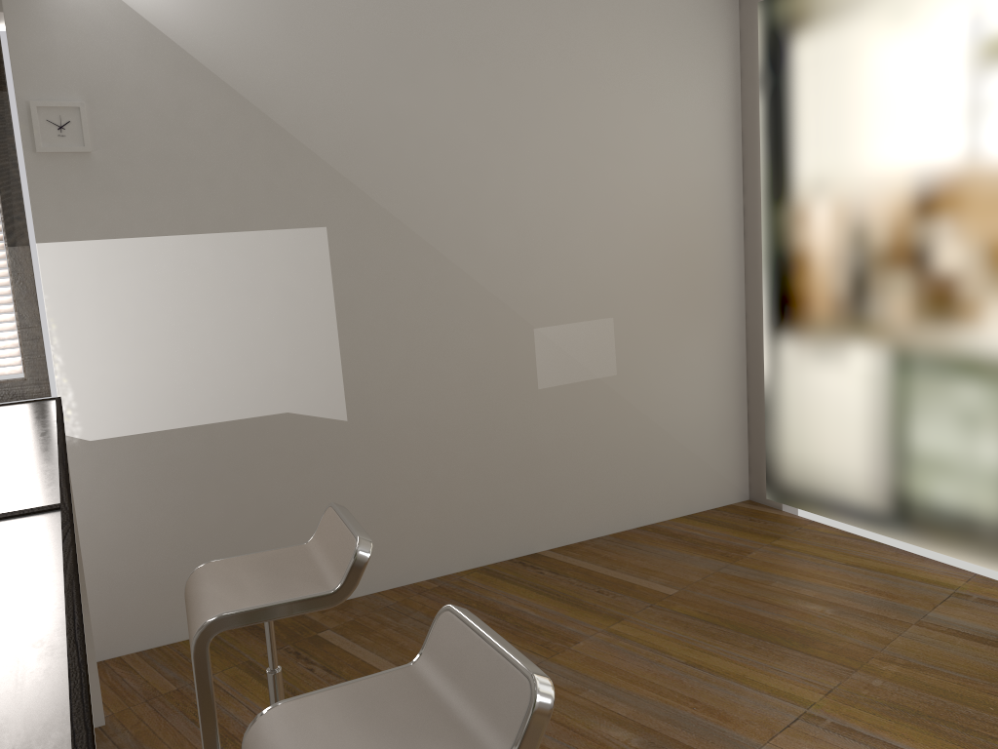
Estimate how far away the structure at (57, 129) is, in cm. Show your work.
Edge pixels: (33, 126), (88, 127)
Actual size ≈ 20.3 cm
Size in the image = √((88 − 33)² + (127 − 126)²) = 55 px
Focal length ≈ 860 px
Depth = focal length × actual size / size in the image = 860 × 20.3 / 55 = 317.4 cm
